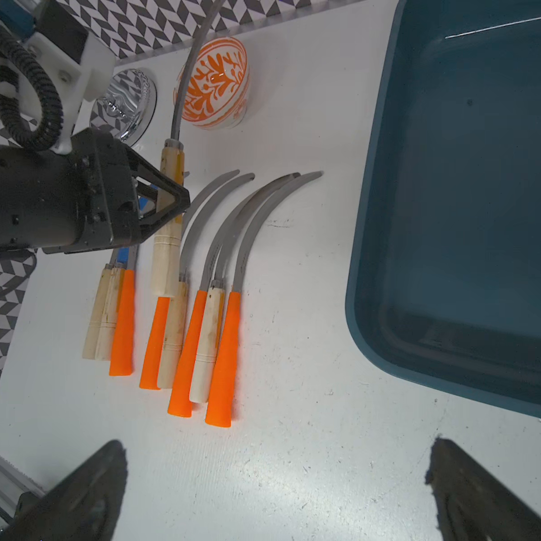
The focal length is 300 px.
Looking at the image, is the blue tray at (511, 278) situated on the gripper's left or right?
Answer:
Right.
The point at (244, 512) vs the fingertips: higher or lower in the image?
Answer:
Lower.
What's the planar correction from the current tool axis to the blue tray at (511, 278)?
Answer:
21.2 cm right / 2.6 cm down.
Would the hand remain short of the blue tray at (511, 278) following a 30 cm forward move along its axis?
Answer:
No.
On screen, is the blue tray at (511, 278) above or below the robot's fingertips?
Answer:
Above.
